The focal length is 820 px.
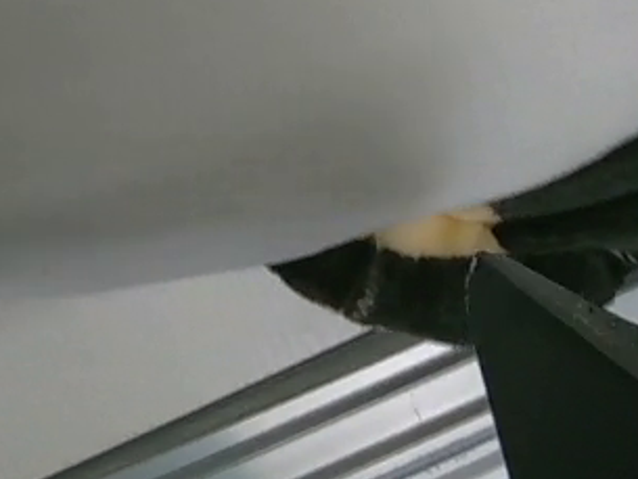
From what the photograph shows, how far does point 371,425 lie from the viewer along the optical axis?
366 millimetres

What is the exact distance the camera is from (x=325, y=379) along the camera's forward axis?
351mm

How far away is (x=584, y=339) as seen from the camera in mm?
112

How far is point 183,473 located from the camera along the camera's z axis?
0.349m

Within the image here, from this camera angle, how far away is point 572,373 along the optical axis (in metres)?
0.116

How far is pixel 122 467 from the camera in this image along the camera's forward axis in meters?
0.340

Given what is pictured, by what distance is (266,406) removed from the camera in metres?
0.349

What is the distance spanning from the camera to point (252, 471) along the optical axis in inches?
14.13

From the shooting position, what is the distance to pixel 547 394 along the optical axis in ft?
0.420

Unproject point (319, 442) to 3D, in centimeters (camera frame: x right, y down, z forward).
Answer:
(-0.1, 8.7, 36.2)
